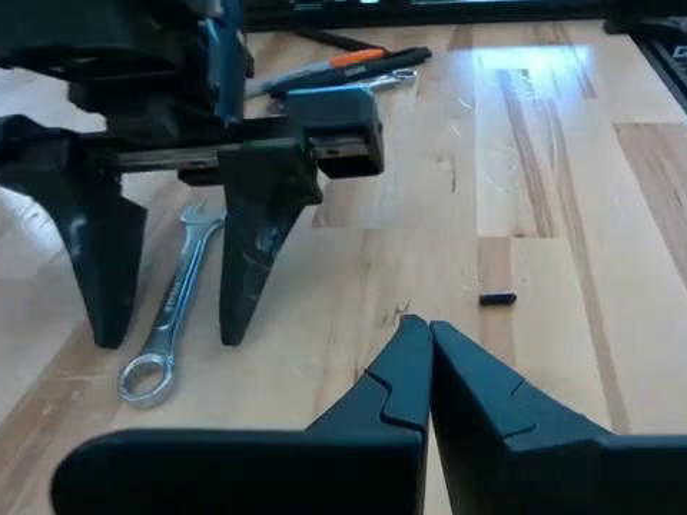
Euclidean the surface at (223, 315)–the surface at (484, 232) (centimeters):
13
the surface at (686, 381) camera depth (centimeters):
15
larger camera distance the surface at (402, 135) or the surface at (567, 238):
surface at (402, 135)
more remote of the surface at (484, 232) and the surface at (223, 315):
surface at (484, 232)
the surface at (183, 305) or the surface at (241, 233) farther away:
surface at (183, 305)
Euclidean distance the surface at (183, 305) to the surface at (686, 381) (centimeters):
21
